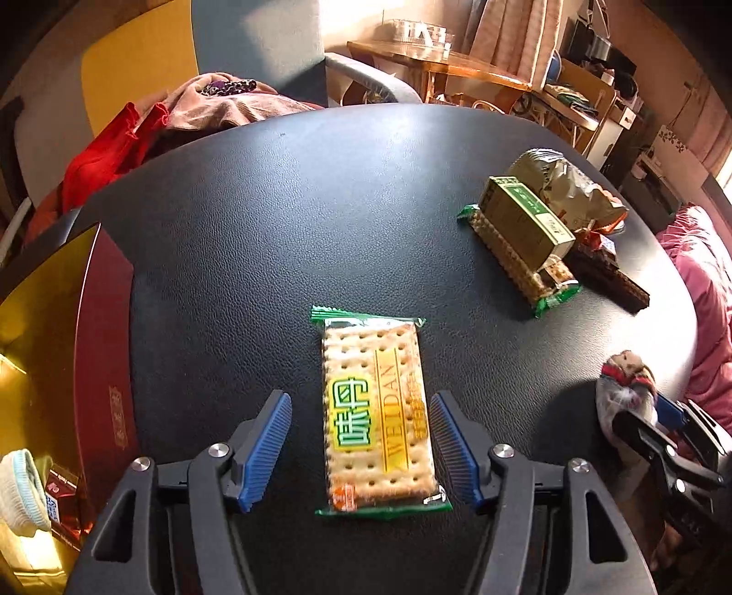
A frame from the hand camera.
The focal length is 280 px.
From the camera's point of view, which is nearer: the spot at x=282, y=273 or the spot at x=448, y=552?
spot at x=448, y=552
Which is more close to camera, the crumpled bag at x=563, y=183 or the spot at x=142, y=428?
spot at x=142, y=428
How far is the green carton at x=526, y=220 from where the picture was taken, in inches?
6.5
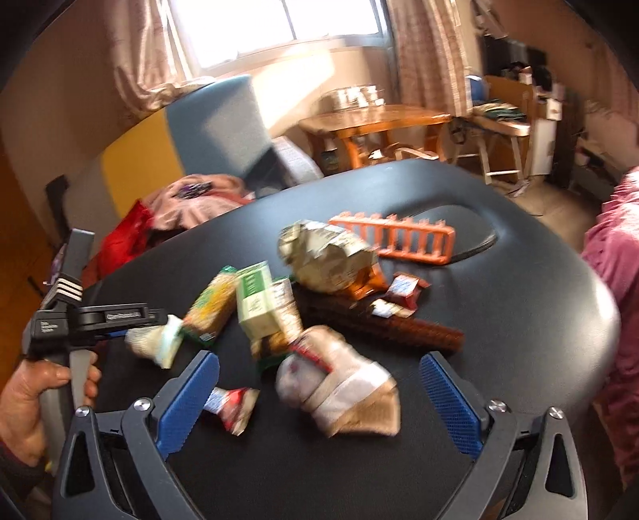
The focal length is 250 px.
From the camera's point of view, which is nearer: the small wrapper at x=232, y=408 or the spot at x=226, y=191?
small wrapper at x=232, y=408
Which is more close to camera, the green cracker packet at x=212, y=308 or the crumpled bag at x=332, y=256?
crumpled bag
How far is the orange plastic rack at x=399, y=240 from where the picture was taken, in inches?
11.8
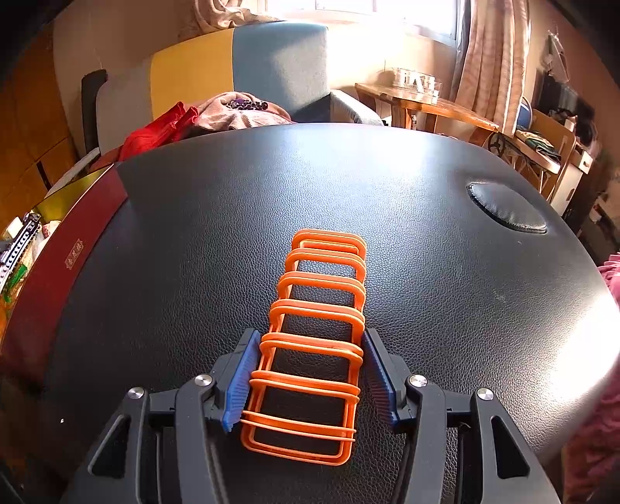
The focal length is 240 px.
From the camera's point of view, which is nearer: the spot at x=254, y=258 or the black table at x=233, y=217?
spot at x=254, y=258
Which is more close to camera, the spot at x=399, y=100 or the round dimple at x=508, y=209?
round dimple at x=508, y=209
How far is the spot at x=394, y=411 from where the picture was taken, in inches?
2.6
